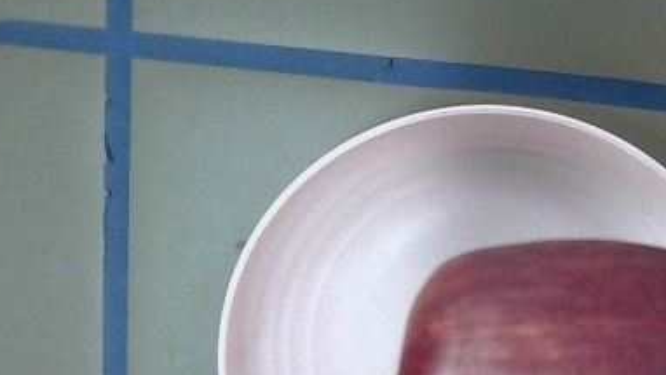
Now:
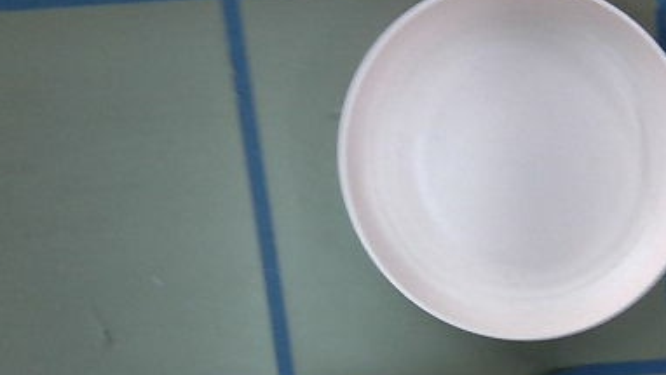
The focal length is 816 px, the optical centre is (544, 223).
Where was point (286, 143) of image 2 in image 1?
[171, 274]
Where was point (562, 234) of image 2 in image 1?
out of view
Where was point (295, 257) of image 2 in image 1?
out of view
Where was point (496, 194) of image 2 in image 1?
out of view
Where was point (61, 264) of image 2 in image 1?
out of view
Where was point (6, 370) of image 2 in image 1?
out of view
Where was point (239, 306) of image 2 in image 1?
out of view
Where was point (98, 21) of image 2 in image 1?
out of view
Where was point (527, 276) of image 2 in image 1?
out of view
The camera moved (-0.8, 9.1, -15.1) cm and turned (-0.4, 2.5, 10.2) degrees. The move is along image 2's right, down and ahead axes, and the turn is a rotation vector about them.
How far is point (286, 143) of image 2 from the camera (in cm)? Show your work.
In image 1: (171, 274)
Lens distortion: small
With the camera's turn undone = (171, 274) rotated by (0.4, -2.5, -10.2) degrees = (142, 339)
Parallax in y = 339 - 143 = 196 px
Pixels from centre = 339 - 223 = 116 px
Depth = (focal length * move down - pixels from centre * move ahead) / parallax = (816 * 9.1 - 116 * (-15.1)) / 196 = (7425.6 - (-1751.6)) / 196 = 9177.2 / 196 = 46.8 cm
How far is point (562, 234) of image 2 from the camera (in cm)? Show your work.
In image 1: out of view, so can't triangulate
Depth ≈ 48.0 cm
